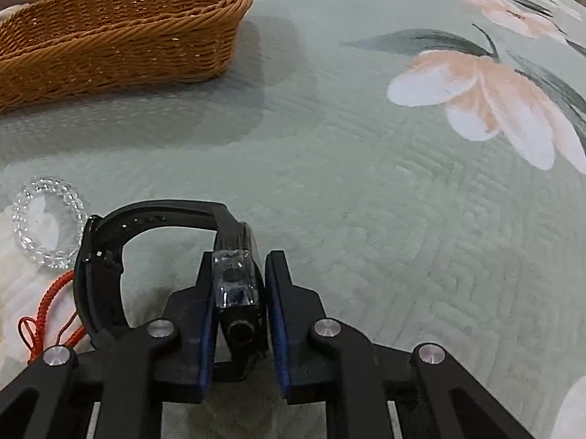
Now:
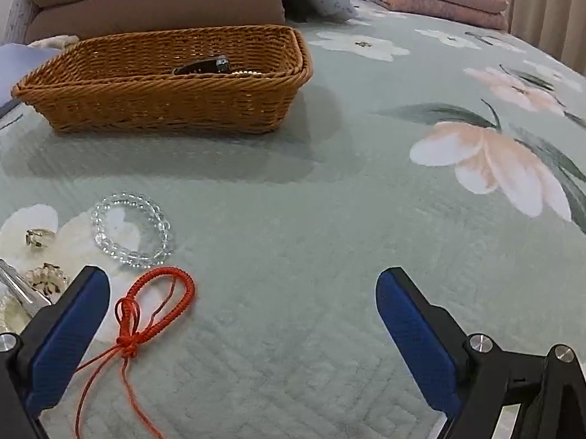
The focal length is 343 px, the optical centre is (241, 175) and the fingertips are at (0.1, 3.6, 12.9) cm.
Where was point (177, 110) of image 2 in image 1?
[103, 69]
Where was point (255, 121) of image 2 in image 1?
[192, 68]
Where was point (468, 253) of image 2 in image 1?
[463, 228]
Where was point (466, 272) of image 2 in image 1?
[460, 257]
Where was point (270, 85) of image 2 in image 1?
[195, 24]
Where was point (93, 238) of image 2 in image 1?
[14, 237]
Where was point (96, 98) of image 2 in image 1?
[15, 72]
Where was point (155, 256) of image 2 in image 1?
[70, 254]
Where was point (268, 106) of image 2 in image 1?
[202, 48]
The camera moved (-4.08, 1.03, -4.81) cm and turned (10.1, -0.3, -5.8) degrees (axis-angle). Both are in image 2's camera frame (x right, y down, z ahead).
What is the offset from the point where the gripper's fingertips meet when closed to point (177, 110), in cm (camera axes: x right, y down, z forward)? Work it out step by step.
Same point in image 1: (103, 69)
Lens distortion: too large to triangulate
Estimated depth ≈ 29.2 cm
Right of the camera ≈ -5.6 cm
Down from the camera ≈ -5.6 cm
From the fingertips = (right, down, depth) - fingertips = (-5.6, -5.6, 29.2) - (0.1, 3.6, 12.9) = (-5.7, -9.2, 16.3) cm
Between the fingers? no
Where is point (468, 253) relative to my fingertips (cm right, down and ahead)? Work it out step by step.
Same point in image 1: (463, 228)
Lens distortion: too large to triangulate
Estimated depth ≈ 18.2 cm
Right of the camera ≈ 14.7 cm
Down from the camera ≈ 5.1 cm
From the fingertips = (right, down, depth) - fingertips = (14.7, 5.1, 18.2) - (0.1, 3.6, 12.9) = (14.6, 1.5, 5.3) cm
Between the fingers? no
